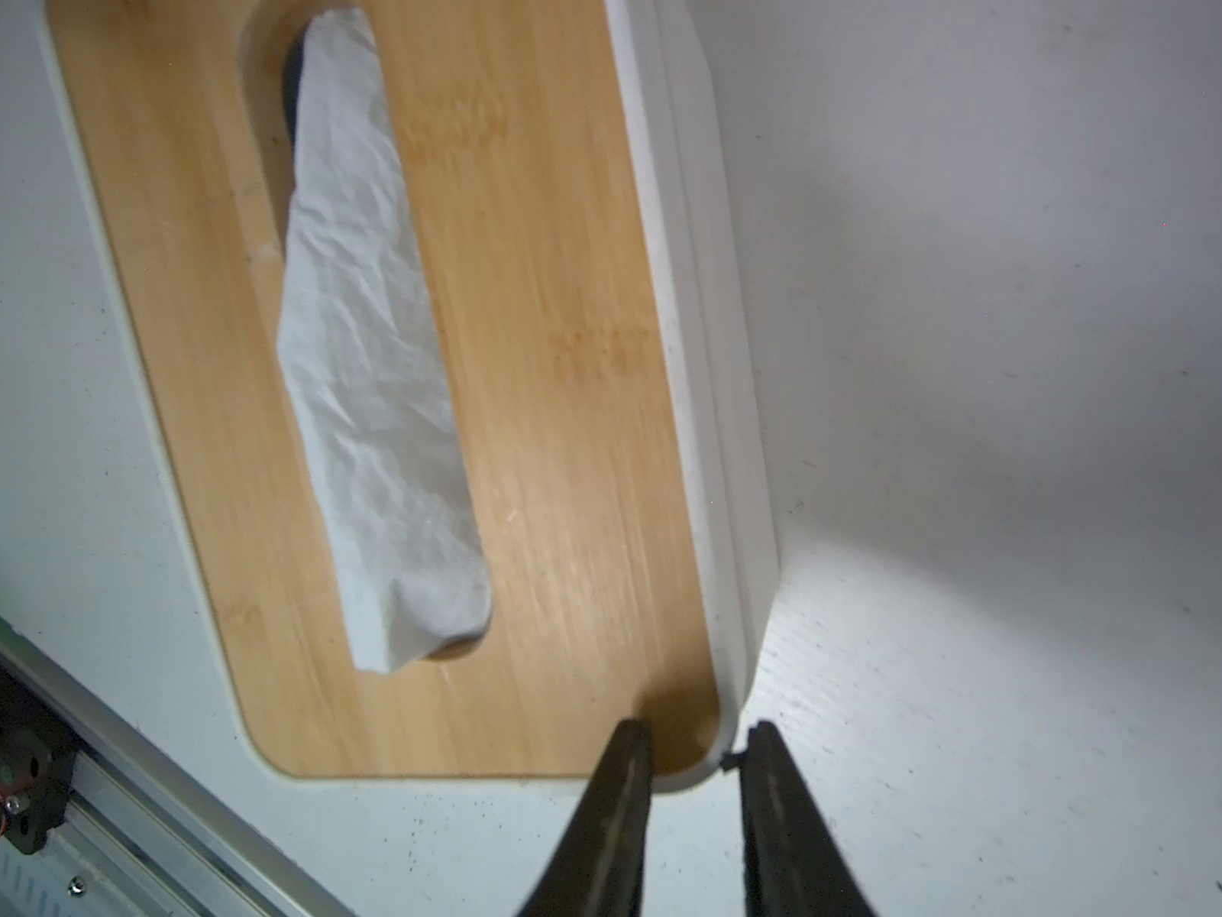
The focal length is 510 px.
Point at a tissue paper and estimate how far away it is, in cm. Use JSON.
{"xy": [358, 332], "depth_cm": 9.8}
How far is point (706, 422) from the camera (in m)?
0.10
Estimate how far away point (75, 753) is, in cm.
26.6
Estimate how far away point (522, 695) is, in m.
0.10
